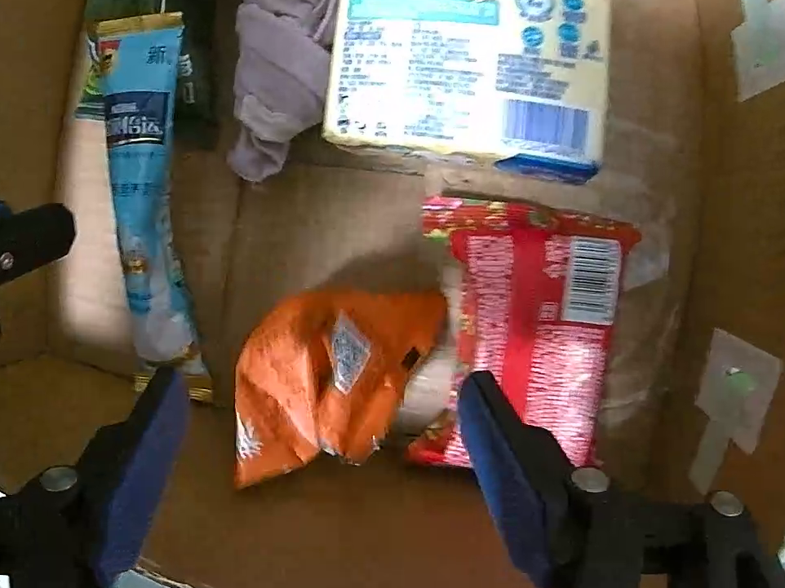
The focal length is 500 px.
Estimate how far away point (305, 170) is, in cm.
21.8
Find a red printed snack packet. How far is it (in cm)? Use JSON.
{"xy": [537, 322], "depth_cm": 16.1}
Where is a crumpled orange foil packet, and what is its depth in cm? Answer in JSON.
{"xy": [325, 379], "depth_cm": 16.1}
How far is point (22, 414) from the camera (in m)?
0.192
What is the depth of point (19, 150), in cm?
23.6
